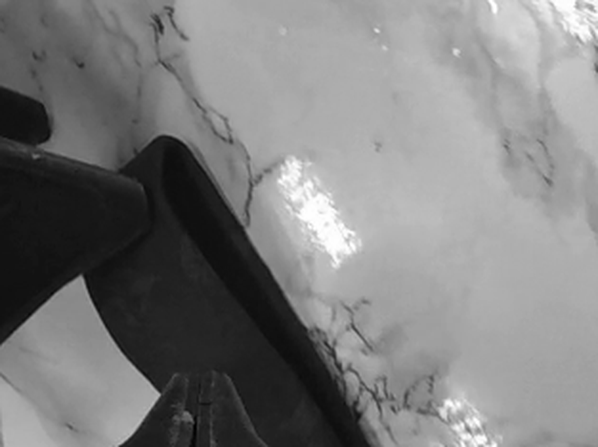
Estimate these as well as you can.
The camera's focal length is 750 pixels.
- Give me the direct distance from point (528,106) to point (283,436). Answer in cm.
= 9.7
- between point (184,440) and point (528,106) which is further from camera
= point (528,106)
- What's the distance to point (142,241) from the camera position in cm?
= 17.9
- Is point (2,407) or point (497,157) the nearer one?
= point (497,157)
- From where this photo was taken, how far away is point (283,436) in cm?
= 18.6
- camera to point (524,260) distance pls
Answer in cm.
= 17.7
